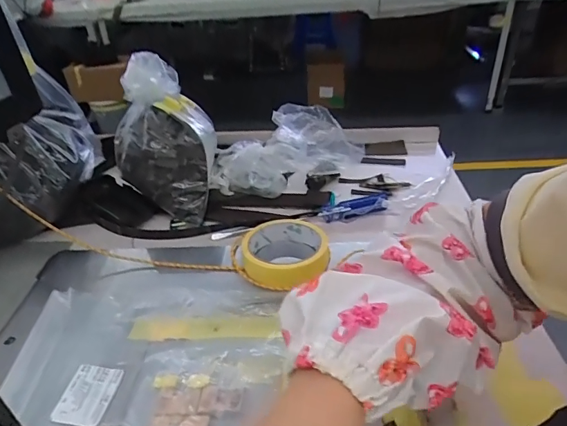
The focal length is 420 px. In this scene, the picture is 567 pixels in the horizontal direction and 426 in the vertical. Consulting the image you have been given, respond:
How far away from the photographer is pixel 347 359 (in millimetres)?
227

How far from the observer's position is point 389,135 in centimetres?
71.2

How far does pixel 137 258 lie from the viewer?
48.5 cm

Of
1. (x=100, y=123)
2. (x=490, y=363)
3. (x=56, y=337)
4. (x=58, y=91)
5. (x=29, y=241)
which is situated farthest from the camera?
(x=100, y=123)

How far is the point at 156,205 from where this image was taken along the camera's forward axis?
1.843ft

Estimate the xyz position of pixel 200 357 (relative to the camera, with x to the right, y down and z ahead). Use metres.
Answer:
(-0.073, 0.127, 0.371)

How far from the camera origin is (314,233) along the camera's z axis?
48.7cm

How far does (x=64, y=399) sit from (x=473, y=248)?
338 millimetres

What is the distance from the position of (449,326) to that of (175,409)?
0.219 m

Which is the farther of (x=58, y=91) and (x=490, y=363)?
(x=58, y=91)

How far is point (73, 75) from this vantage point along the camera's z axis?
2407 mm

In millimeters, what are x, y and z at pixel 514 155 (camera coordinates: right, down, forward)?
(1305, -323, 2394)

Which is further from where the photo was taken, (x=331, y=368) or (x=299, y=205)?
(x=299, y=205)

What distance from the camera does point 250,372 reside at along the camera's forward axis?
0.350 metres

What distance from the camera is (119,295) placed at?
17.10 inches

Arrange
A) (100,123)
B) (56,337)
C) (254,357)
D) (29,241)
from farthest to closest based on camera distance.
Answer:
(100,123), (29,241), (56,337), (254,357)

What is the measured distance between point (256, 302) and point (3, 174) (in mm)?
322

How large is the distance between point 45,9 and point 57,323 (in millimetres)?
2456

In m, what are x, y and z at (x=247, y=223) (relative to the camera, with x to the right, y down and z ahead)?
(-0.045, 0.013, 0.527)

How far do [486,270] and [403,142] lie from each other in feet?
1.474

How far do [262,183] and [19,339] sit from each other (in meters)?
0.336

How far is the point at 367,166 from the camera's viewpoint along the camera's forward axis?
0.659m
